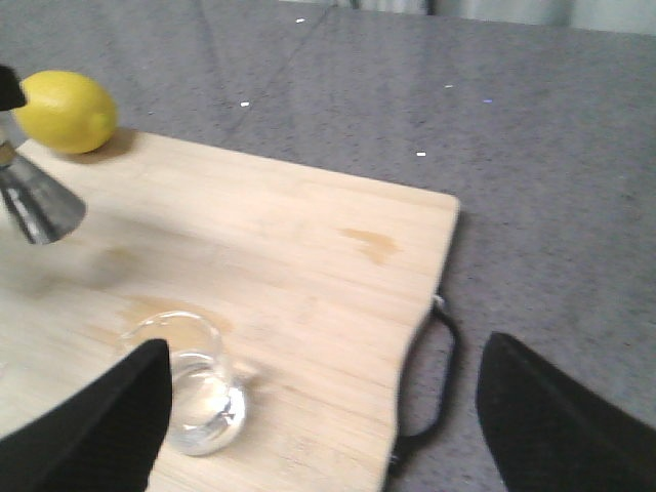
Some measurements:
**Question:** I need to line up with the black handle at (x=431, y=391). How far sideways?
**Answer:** right 5.6 cm

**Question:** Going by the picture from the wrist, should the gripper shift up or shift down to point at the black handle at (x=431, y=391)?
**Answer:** down

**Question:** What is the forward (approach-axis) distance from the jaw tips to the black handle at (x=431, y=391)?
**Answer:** 13.3 cm

